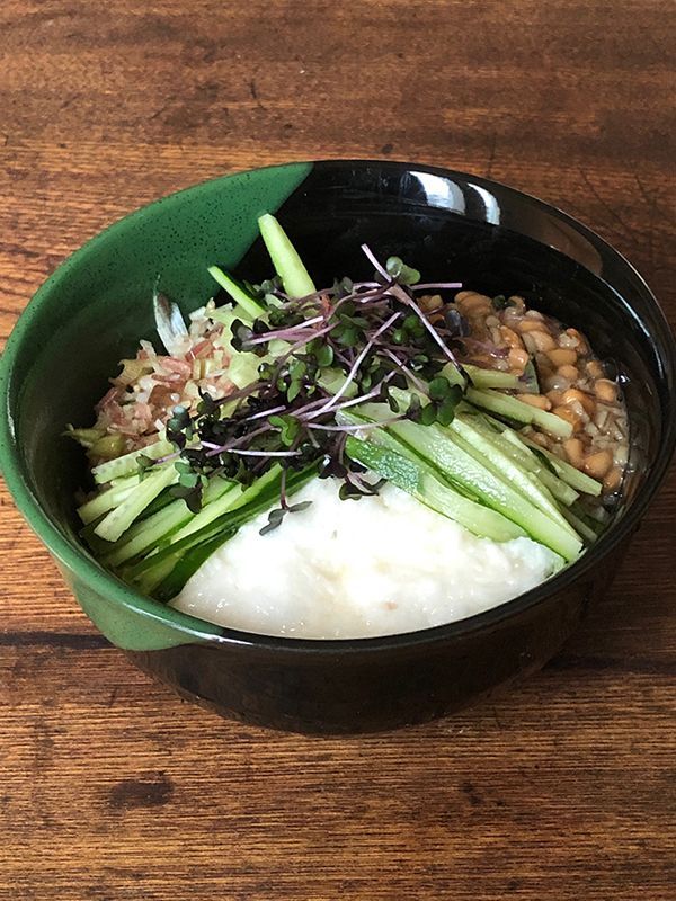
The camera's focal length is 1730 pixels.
The white grated yam puree: how long? (in cm) Roughly is fine. Say it as you would aloud. Answer: nine centimetres
Grasp planning: width of the food in bowl? (in cm) Roughly is fine. Say it as you would aloud. Answer: thirteen centimetres
How much distance separates the camera from the food in bowl? (in cm) Roughly is fine. Say it as you would aloud. Answer: forty-three centimetres
